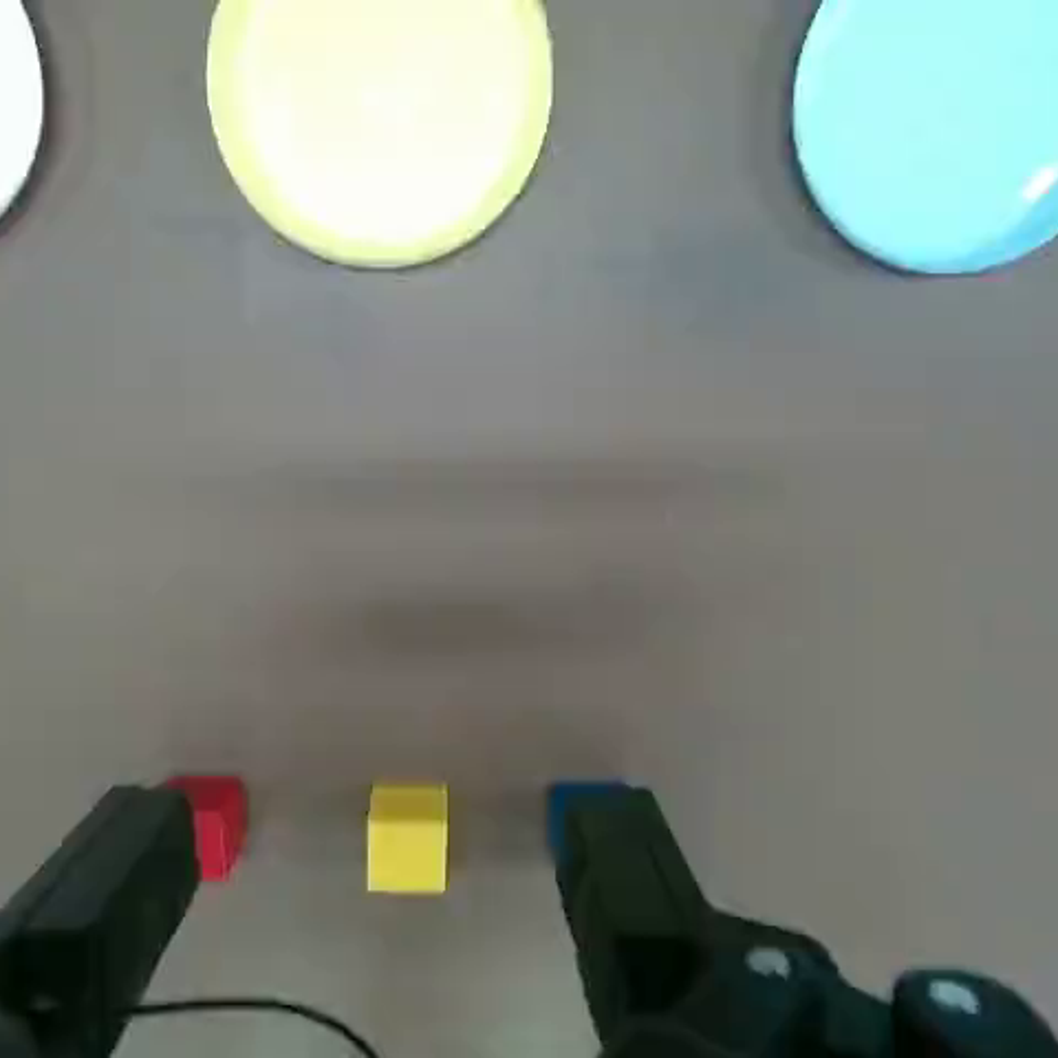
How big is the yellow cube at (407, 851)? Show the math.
Physical size ≈ 6.5 cm
Opposite edges: (407, 785), (407, 893)
Apparent size = 893 − 785 = 108 px
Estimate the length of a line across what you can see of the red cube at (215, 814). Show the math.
Physical size ≈ 6.1 cm
Opposite edges: (202, 776), (234, 868)
Apparent size = √((234 − 202)² + (868 − 776)²) = 97 px
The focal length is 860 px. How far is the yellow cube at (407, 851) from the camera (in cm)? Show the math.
Distance = focal length × physical size ÷ apparent size = 860 × 6.5 ÷ 108 = 51.8 cm
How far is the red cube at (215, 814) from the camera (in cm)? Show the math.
Distance = focal length × physical size ÷ apparent size = 860 × 6.1 ÷ 97 = 54.1 cm
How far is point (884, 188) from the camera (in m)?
0.473
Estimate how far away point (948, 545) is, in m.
0.526
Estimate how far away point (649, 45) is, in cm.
46.1
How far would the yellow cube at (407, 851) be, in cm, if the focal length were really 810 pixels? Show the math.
Distance = focal length × physical size ÷ apparent size = 810 × 6.5 ÷ 108 = 48.8 cm
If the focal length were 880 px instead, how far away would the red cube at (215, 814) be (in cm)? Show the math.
Distance = focal length × physical size ÷ apparent size = 880 × 6.1 ÷ 97 = 55.3 cm
